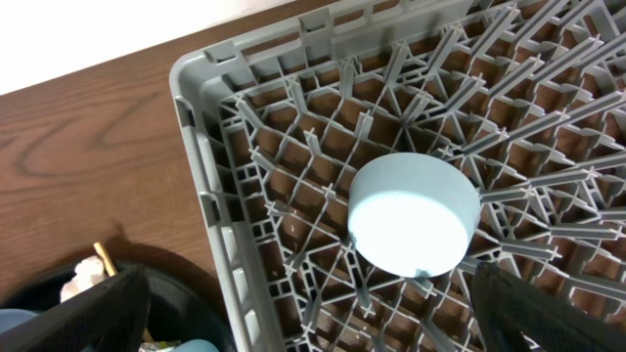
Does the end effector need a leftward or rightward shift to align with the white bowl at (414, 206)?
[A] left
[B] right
[B]

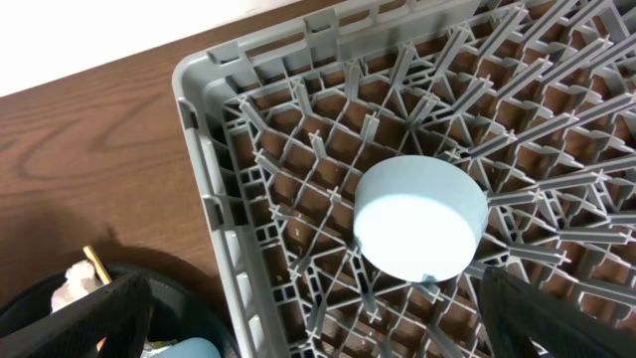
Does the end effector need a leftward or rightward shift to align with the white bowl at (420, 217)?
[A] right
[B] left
[A]

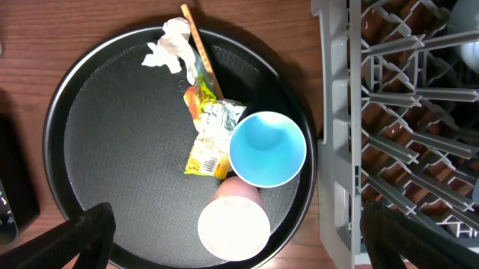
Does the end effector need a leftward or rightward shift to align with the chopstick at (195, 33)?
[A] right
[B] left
[B]

